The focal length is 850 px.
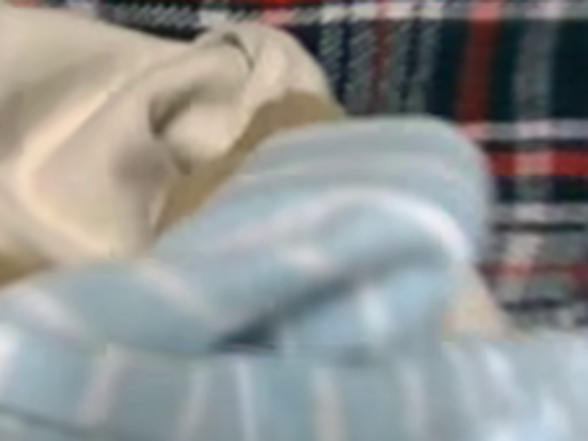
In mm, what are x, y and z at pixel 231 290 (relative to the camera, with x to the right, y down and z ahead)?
(-8, 9, 104)

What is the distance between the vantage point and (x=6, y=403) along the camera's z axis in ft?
0.284

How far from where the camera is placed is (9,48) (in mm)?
118

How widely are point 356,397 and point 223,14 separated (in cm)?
8.4

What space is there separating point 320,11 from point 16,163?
73 mm

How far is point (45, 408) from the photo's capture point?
8.8 centimetres

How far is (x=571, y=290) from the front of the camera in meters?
0.175

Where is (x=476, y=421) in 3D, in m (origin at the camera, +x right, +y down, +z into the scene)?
(0.023, 0.026, 0.114)

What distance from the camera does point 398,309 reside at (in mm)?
114

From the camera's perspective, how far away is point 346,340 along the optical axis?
0.364 feet

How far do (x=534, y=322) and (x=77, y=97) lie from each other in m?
0.098

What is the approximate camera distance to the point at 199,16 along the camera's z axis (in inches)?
6.31

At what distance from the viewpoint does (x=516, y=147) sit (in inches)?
6.70

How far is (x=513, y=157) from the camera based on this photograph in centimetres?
17.0

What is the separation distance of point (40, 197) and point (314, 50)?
6.8cm

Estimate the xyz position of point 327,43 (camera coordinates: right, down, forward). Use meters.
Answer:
(0.005, -0.032, 0.164)
